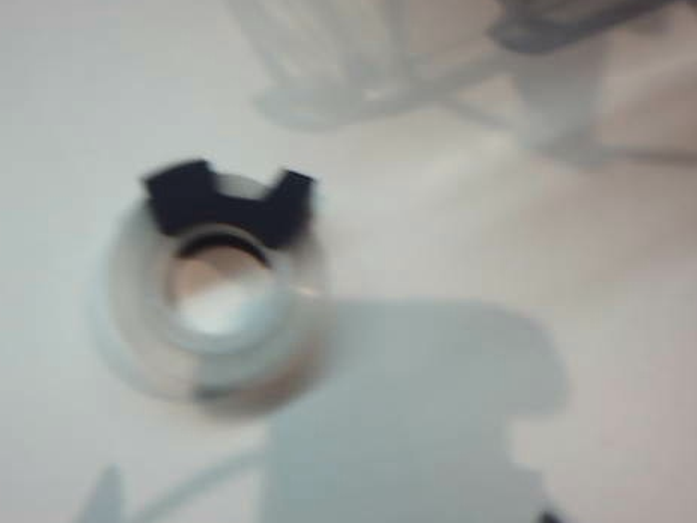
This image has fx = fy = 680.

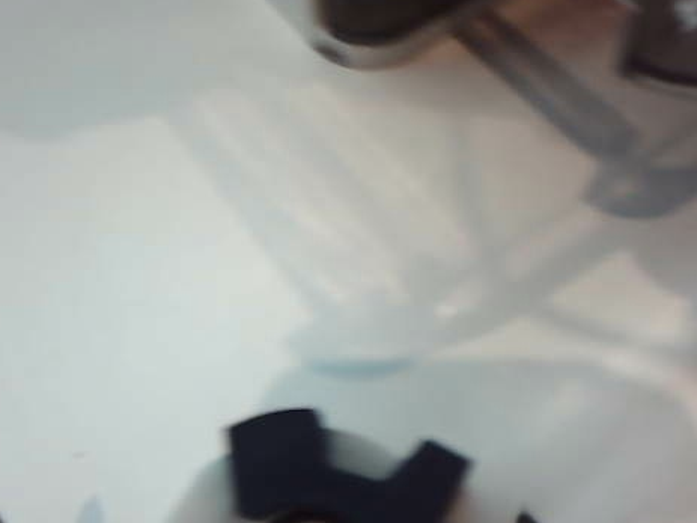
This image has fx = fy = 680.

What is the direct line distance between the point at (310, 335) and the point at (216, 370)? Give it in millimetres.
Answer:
~20mm
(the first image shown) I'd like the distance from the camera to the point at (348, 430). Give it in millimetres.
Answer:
~157mm
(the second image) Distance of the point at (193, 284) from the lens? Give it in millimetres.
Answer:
~148mm
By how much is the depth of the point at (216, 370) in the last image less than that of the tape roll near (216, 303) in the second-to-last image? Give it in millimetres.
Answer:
27mm
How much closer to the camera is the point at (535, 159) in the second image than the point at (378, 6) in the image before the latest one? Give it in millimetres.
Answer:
44mm
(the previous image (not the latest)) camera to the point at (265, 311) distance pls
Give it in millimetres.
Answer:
~166mm
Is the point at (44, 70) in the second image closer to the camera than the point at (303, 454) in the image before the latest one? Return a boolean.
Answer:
false
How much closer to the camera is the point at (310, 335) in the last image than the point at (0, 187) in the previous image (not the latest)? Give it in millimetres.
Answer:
30mm
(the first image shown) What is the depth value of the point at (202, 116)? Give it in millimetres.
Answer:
~184mm
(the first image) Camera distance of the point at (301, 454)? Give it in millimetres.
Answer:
~154mm
